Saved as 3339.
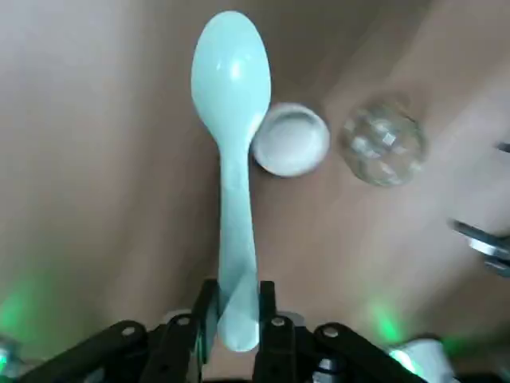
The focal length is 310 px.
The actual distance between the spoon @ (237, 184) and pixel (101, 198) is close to 28.0 centimeters.
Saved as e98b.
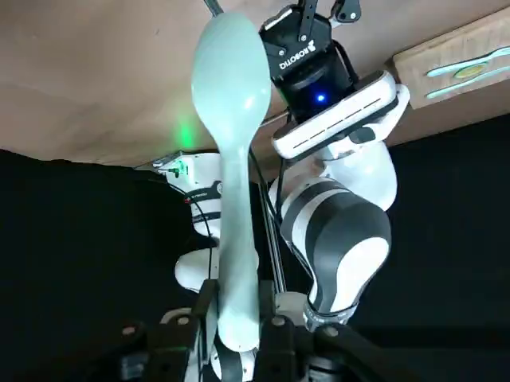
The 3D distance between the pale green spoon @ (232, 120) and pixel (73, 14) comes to 32.1 centimeters.
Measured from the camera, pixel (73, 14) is 34.7 centimeters away.
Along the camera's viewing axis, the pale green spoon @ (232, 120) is 15.5 centimeters out.
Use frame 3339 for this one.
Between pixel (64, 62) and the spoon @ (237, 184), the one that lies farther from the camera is pixel (64, 62).
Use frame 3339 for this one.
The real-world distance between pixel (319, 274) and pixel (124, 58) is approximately 44.0 centimeters.
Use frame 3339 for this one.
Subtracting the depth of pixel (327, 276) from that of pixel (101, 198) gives -18.5 centimeters.
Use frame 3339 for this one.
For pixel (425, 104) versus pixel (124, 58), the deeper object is pixel (425, 104).
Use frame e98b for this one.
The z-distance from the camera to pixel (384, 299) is 127.6 centimeters.
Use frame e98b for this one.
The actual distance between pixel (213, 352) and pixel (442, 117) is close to 99.1 centimeters.
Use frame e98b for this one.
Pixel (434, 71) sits 61.0 centimeters from the camera.
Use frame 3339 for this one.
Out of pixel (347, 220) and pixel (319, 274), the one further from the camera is pixel (319, 274).
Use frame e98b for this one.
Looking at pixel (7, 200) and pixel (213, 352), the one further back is pixel (7, 200).
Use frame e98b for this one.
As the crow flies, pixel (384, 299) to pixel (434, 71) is 96.9 centimeters.
